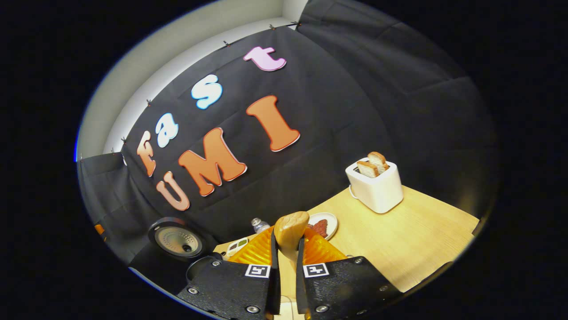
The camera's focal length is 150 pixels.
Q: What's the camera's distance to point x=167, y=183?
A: Roughly 72.8cm from the viewpoint.
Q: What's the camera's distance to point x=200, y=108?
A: Roughly 64.4cm from the viewpoint.
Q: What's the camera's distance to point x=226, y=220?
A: Roughly 78.0cm from the viewpoint.
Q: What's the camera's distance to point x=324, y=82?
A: Roughly 61.7cm from the viewpoint.
